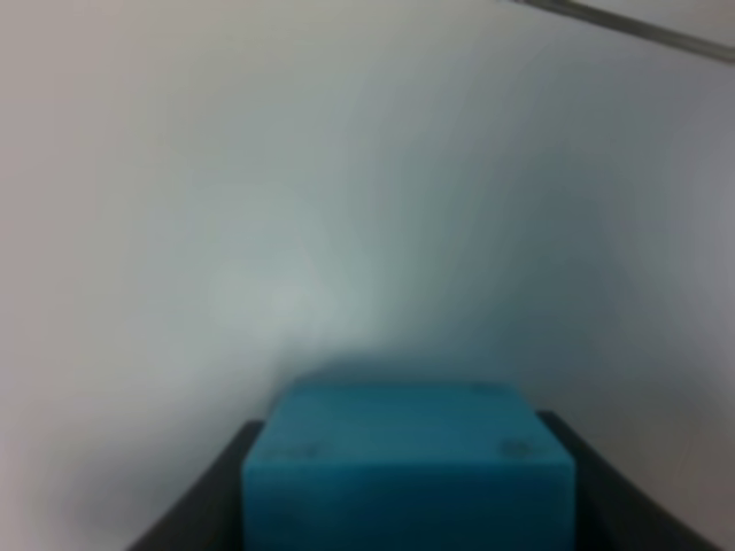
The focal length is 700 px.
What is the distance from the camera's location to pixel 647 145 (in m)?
0.12

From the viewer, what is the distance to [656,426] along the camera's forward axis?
0.11 m

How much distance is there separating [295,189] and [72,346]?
0.170 ft

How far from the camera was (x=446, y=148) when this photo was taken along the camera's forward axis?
125 mm

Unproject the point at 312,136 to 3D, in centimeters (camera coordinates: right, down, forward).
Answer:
(-1.0, -2.5, 12.7)

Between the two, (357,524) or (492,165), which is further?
(492,165)

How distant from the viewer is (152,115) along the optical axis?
0.422ft

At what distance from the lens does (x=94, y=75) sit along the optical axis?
0.423 feet

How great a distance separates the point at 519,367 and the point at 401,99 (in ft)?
0.17

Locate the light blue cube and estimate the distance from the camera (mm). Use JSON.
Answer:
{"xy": [408, 465], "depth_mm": 102}

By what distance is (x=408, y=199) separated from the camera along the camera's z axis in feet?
0.41

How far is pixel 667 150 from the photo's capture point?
0.401 feet

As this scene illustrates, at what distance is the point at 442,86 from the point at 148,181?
5.6 centimetres

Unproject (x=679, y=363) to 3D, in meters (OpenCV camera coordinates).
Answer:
(0.055, 0.016, 0.126)

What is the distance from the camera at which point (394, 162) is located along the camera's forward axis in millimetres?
126

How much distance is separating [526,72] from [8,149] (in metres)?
0.10

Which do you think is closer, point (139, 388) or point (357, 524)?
point (357, 524)
